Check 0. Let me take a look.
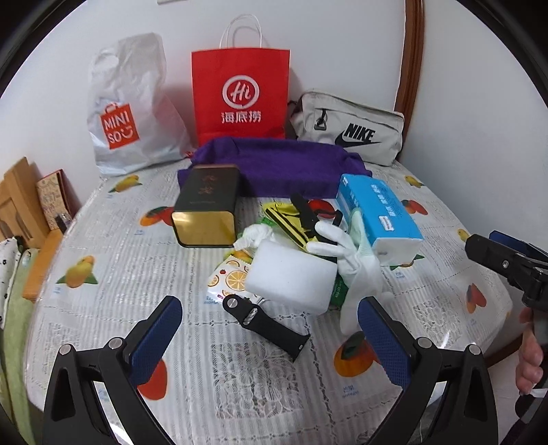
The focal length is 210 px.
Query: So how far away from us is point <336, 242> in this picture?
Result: Around 22.8 cm.
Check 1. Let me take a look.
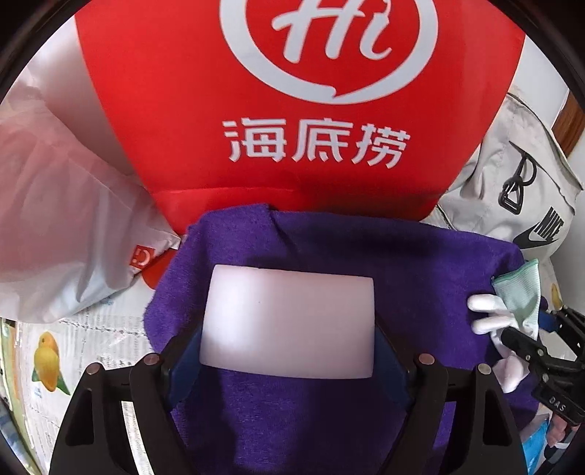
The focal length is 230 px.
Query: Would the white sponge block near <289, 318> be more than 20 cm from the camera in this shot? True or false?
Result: False.
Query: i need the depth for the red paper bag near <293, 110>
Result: Around 8.6 cm.
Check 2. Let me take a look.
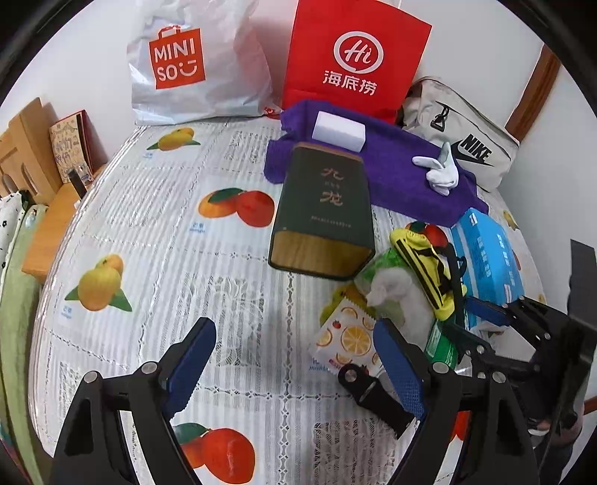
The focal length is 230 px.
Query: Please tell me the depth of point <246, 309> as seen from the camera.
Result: Around 18.8 cm.
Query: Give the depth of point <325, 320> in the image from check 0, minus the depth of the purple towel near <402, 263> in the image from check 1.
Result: 4.0 cm.
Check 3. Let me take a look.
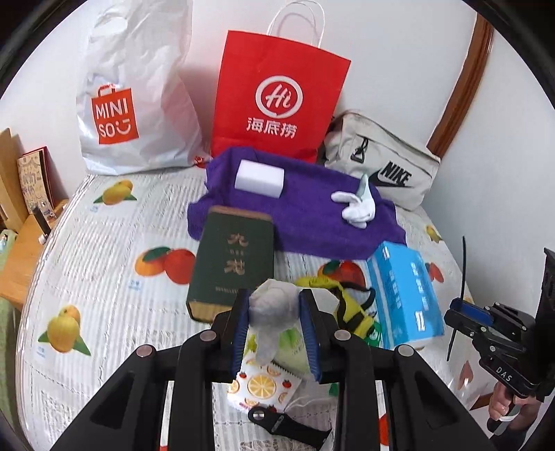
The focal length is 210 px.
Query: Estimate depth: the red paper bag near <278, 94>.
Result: Around 31.8 cm.
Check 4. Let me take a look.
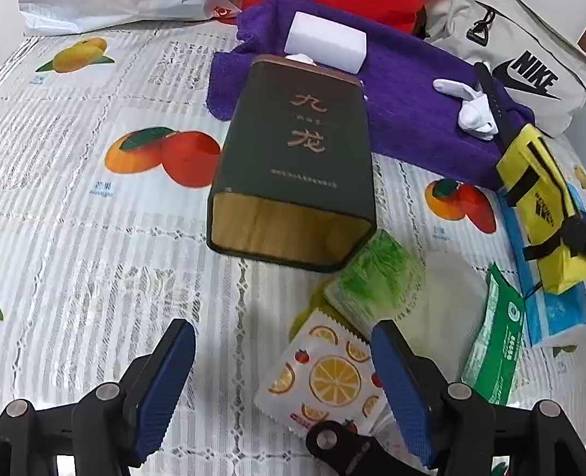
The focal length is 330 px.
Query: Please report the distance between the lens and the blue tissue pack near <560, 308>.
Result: Around 18.8 cm.
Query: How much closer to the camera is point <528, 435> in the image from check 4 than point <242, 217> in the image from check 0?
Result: 26.7 cm.
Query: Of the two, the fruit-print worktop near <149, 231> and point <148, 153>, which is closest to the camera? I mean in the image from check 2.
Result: The fruit-print worktop near <149, 231>.
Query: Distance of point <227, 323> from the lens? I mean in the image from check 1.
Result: Around 9.8 cm.
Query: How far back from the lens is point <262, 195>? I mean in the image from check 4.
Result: Around 14.2 cm.
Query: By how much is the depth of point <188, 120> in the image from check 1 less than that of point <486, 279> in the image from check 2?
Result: 11.7 cm.
